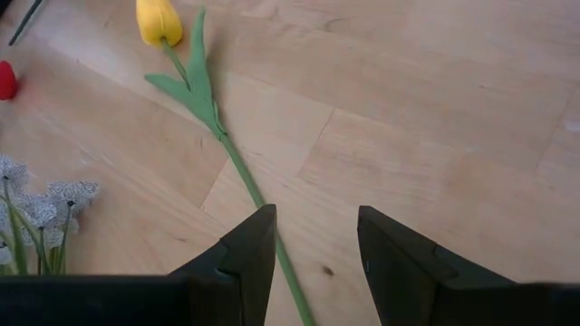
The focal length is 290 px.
What depth does the camera see point (557, 212) at? Report lengths in cm. Answer: 11.9 cm
Find out if point (31, 112) is farther than 20 cm from the camera Answer: yes
From the camera's point of view, is point (513, 48) or point (547, 234) farther away? Answer: point (513, 48)
Can you tell me which is farther away, point (310, 71) or point (419, 186)? Answer: point (310, 71)
Calculate the distance from point (547, 234) to point (513, 48). Report lengths in cm. Answer: 9.0 cm
Find the depth of point (537, 260). Report lengths in cm. Answer: 11.6 cm
Please give distance of point (310, 71) from point (31, 112). Report lengths in cm. Answer: 33.7 cm
Please give distance of point (537, 260) from point (557, 212). Report lengths in cm. Answer: 2.2 cm
